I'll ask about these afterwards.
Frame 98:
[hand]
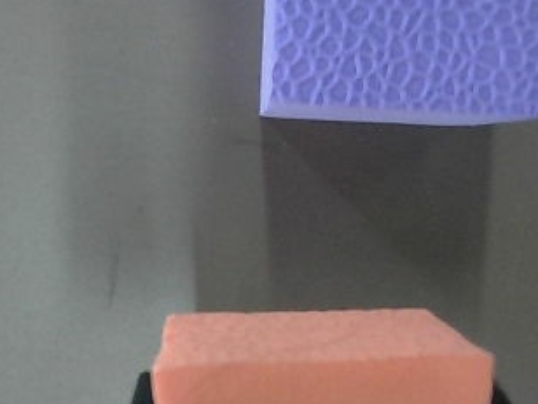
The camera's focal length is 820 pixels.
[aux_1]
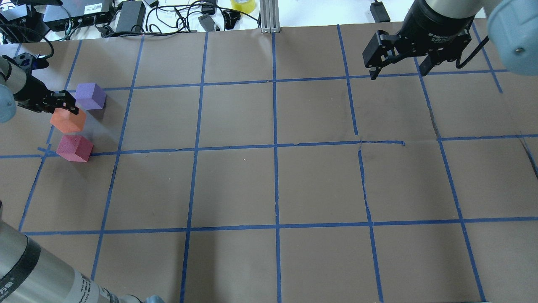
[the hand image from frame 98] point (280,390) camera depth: 5.4 in
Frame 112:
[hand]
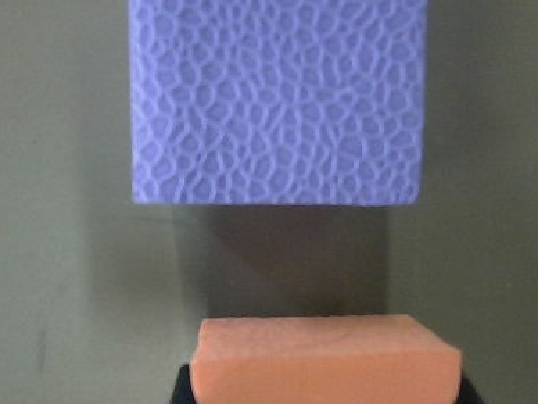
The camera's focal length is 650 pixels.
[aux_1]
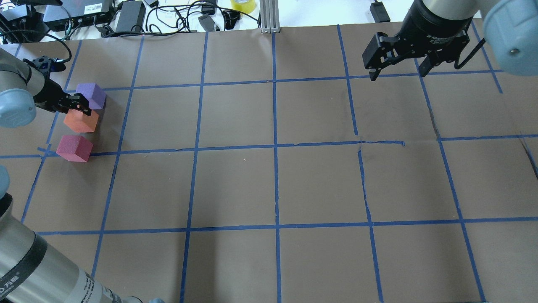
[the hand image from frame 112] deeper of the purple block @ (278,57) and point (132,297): point (132,297)
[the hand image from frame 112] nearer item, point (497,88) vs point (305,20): point (305,20)
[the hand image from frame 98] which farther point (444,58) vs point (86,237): point (86,237)
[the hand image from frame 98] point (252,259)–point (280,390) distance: 3.6 in
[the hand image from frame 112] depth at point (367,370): 5.3 in
